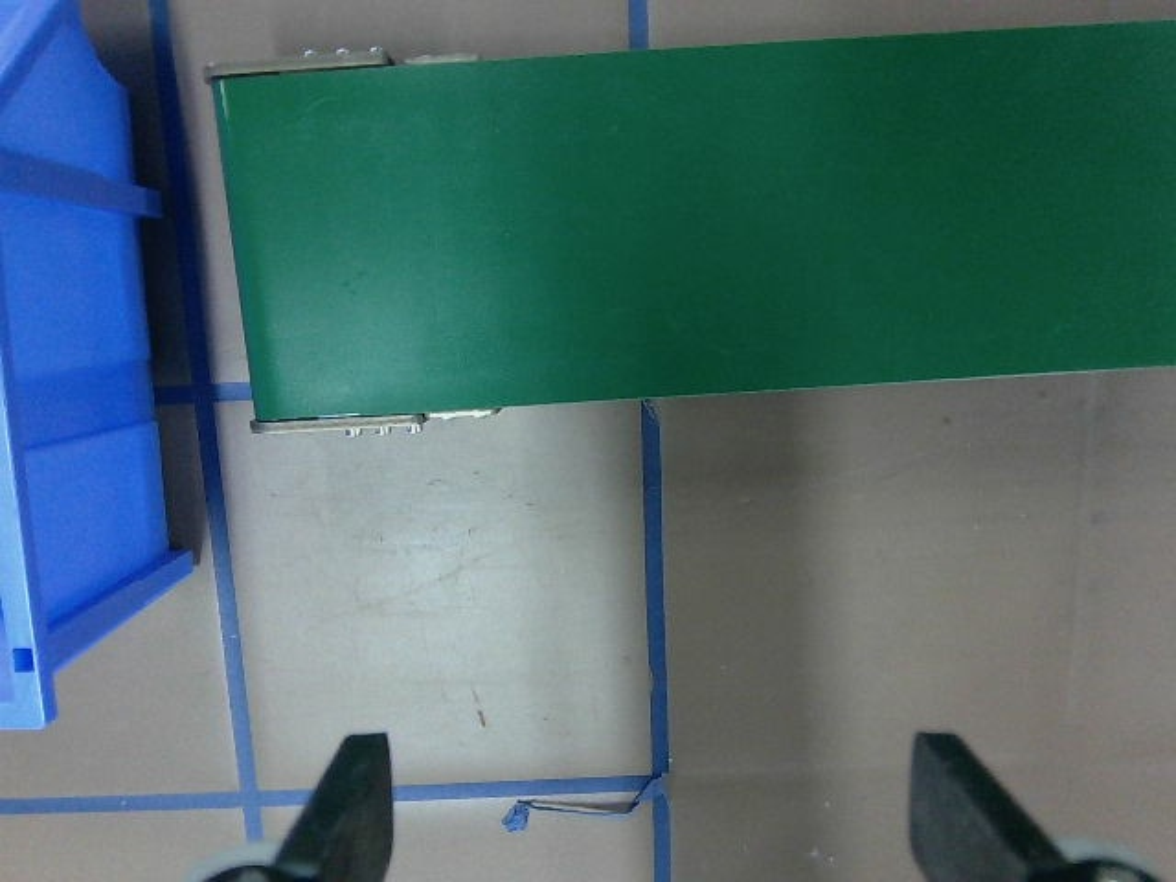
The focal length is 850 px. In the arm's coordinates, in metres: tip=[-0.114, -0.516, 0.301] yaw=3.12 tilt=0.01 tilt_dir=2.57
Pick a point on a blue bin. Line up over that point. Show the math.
Blue bin: pixel (87, 559)
Going straight down, the gripper lands at: (614, 481)
Error right in the image ≈ -0.244 m
Error up in the image ≈ -0.017 m
Image right, in the arm's axes = (cos(yaw), sin(yaw)) = (cos(3.12), sin(3.12)) = (-1.000, 0.022)
Image up, in the arm's axes = (-sin(yaw), cos(yaw)) = (-0.022, -1.000)
Move = error right × image right + error up × image up = -0.244 × (-1.000, 0.022) + (-0.017) × (-0.022, -1.000) = (0.244, 0.012) m
Target = tip + move = (-0.114, -0.516) + (0.244, 0.012) = (0.130, -0.504) m
Distance to move = √(0.244² + 0.012²) = 0.244 m
Lined up to begin with (within 0.02 m)? 0.244 ≥ 0.02, so no
